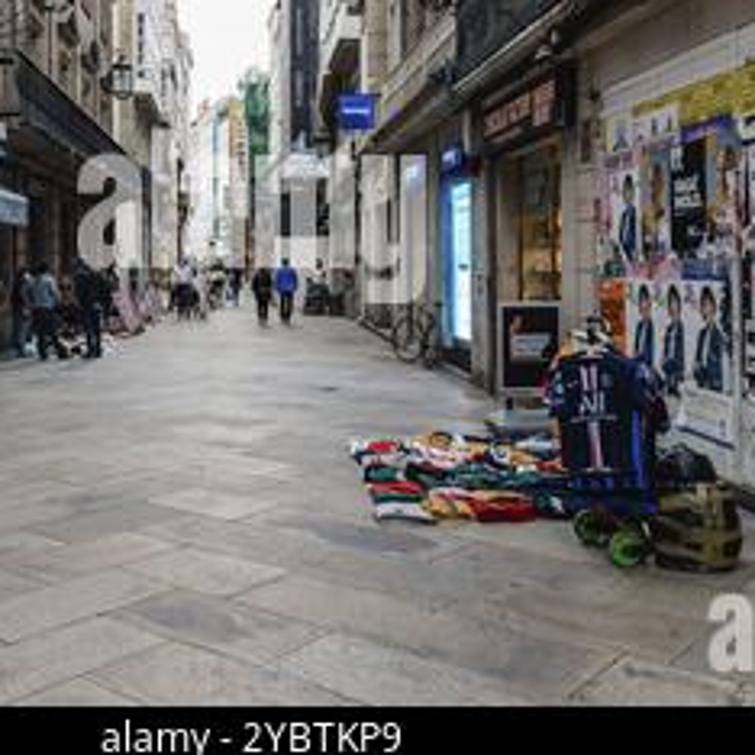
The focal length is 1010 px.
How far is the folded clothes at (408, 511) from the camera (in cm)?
657.8
